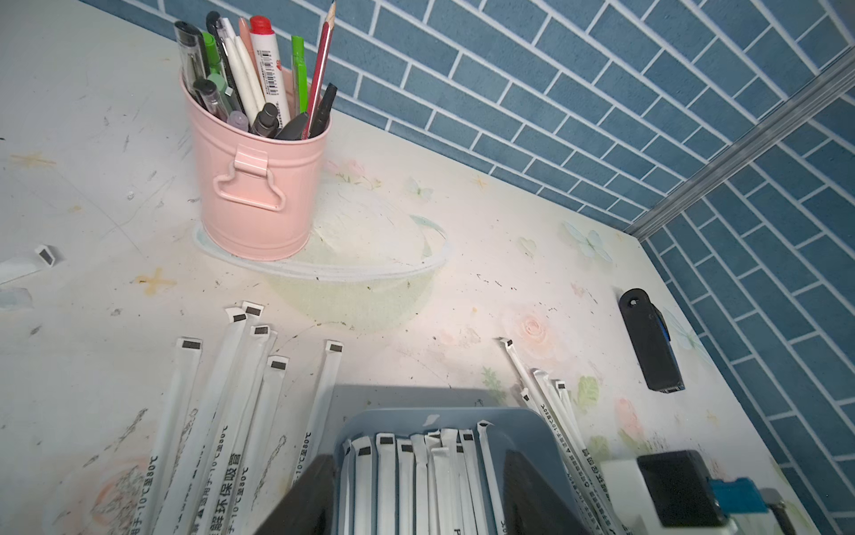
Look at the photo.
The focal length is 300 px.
The straight-line distance between the gripper tips and the pink cup is 19.2 centimetres.
